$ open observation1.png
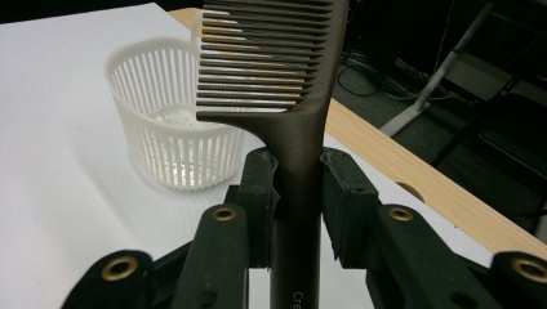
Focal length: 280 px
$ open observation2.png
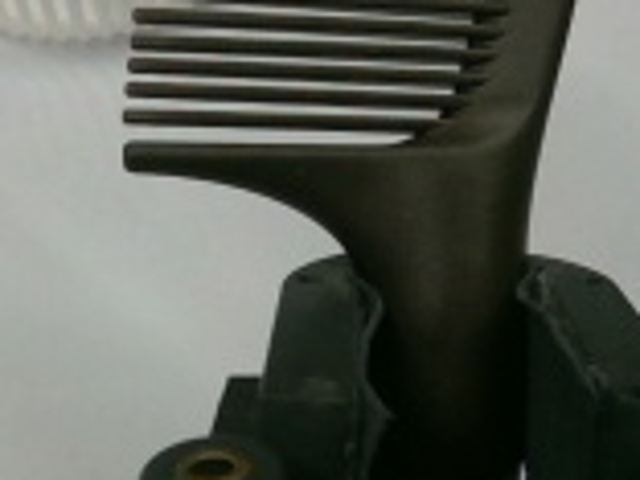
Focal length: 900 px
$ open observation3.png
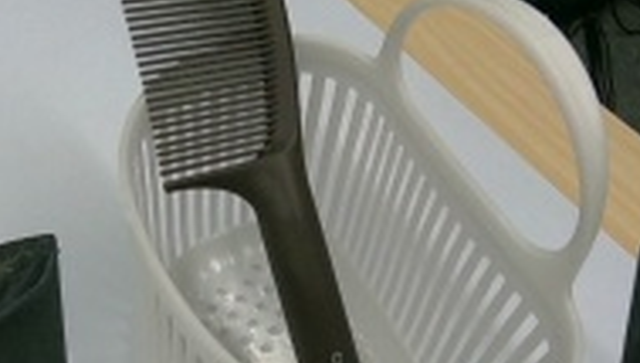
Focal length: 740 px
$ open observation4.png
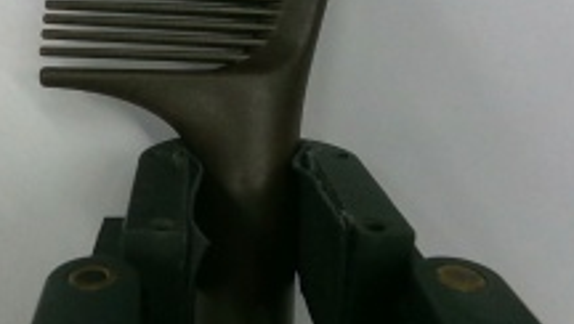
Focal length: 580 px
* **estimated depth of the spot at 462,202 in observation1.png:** 349 mm
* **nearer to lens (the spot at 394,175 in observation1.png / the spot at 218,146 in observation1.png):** the spot at 218,146 in observation1.png
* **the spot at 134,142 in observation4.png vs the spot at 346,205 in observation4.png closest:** the spot at 346,205 in observation4.png
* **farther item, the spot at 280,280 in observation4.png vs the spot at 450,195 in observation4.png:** the spot at 450,195 in observation4.png
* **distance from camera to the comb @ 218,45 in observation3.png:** 213 mm
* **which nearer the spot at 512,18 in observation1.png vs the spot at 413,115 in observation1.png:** the spot at 512,18 in observation1.png
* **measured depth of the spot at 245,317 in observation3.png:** 270 mm
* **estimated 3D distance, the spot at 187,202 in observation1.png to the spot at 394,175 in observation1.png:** 257 mm
